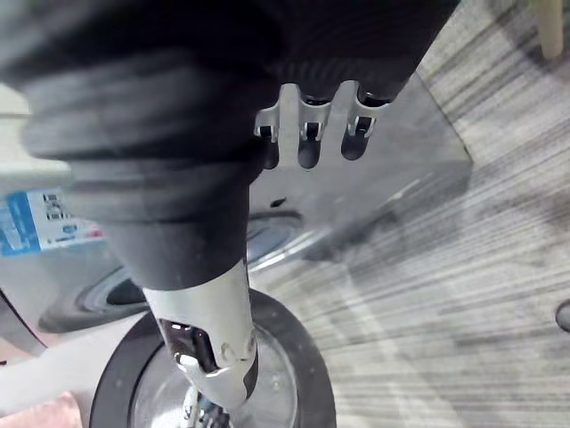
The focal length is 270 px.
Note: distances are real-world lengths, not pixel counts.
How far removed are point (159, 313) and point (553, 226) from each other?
1.991ft

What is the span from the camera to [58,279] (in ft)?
0.767

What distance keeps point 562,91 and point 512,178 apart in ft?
0.470

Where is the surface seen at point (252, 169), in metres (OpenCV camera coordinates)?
(-0.006, -0.012, 0.062)

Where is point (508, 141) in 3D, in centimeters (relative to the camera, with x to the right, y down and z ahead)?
(39.8, -13.8, 45.8)

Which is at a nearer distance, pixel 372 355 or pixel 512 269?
pixel 512 269

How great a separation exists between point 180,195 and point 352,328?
0.807 metres

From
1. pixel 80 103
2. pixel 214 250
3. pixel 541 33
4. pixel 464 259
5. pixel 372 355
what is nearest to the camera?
pixel 80 103

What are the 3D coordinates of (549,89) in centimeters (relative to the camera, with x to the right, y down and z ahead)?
(42.5, -20.6, 40.8)

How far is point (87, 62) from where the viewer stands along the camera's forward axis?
0.128ft

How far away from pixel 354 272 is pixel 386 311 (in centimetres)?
12.4

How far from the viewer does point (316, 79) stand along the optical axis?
67 mm

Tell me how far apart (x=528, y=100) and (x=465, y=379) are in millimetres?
556

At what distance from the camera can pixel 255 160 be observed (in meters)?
0.061

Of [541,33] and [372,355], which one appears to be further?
[372,355]

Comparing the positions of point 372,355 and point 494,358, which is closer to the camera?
point 494,358

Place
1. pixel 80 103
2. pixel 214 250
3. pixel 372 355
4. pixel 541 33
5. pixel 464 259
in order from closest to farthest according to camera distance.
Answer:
pixel 80 103 → pixel 214 250 → pixel 541 33 → pixel 464 259 → pixel 372 355

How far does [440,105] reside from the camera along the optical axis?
52.2 cm

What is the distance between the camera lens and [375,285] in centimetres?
68.6

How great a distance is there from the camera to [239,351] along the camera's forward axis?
0.091 metres

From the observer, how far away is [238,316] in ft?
0.277

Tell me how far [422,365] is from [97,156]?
780 mm

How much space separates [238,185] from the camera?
2.38 inches
